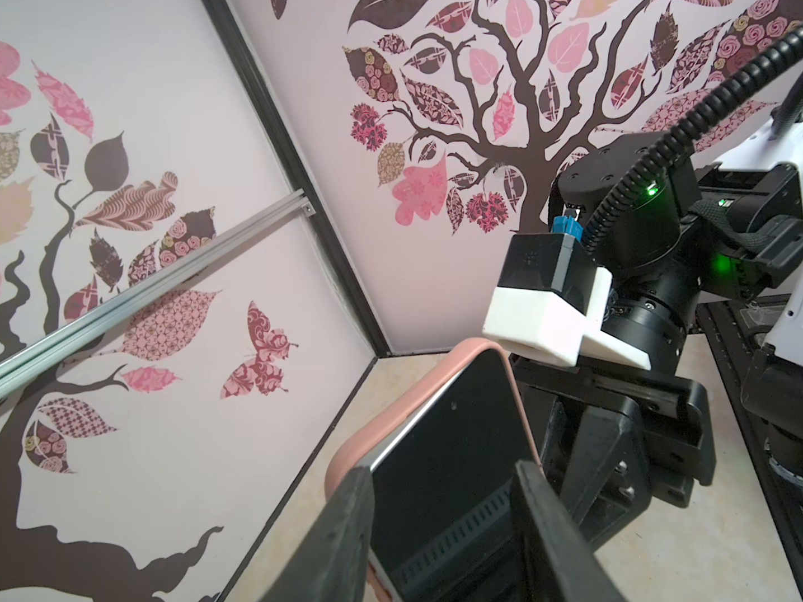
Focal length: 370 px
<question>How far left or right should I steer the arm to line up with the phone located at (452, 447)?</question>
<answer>0.6 centimeters right</answer>
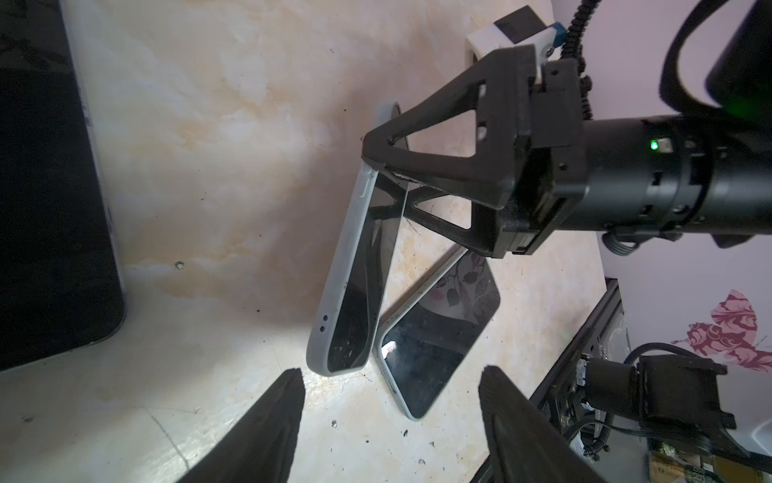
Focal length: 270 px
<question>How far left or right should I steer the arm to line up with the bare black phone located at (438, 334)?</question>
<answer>4.2 centimeters right</answer>
